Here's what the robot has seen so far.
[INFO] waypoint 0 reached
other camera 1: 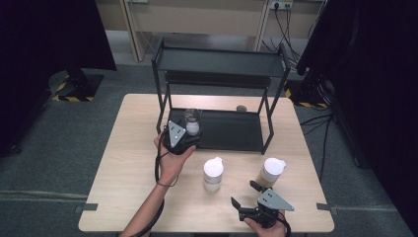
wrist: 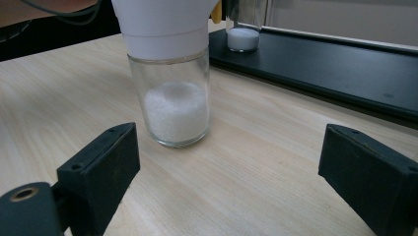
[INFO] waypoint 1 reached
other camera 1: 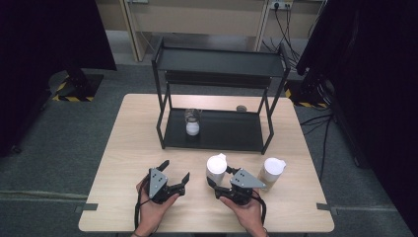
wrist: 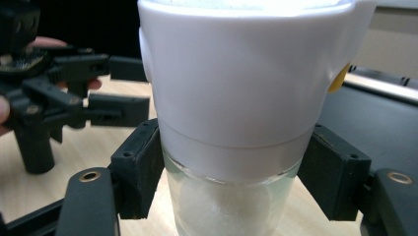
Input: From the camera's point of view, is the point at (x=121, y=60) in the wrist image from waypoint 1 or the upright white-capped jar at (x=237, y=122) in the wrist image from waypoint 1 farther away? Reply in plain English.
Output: From the camera's viewpoint, the farther of the upright white-capped jar at (x=237, y=122) in the wrist image from waypoint 1 and the point at (x=121, y=60) in the wrist image from waypoint 1 is the point at (x=121, y=60) in the wrist image from waypoint 1.
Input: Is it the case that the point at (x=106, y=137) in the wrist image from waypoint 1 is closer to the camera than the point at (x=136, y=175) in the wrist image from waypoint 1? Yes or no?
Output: No
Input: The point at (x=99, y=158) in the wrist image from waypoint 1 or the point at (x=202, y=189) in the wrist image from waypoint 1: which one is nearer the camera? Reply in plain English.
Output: Of the point at (x=99, y=158) in the wrist image from waypoint 1 and the point at (x=202, y=189) in the wrist image from waypoint 1, the camera is closer to the point at (x=202, y=189) in the wrist image from waypoint 1.
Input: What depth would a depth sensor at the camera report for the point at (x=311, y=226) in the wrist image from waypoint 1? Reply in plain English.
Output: The point at (x=311, y=226) in the wrist image from waypoint 1 appears at a camera distance of 0.16 m.
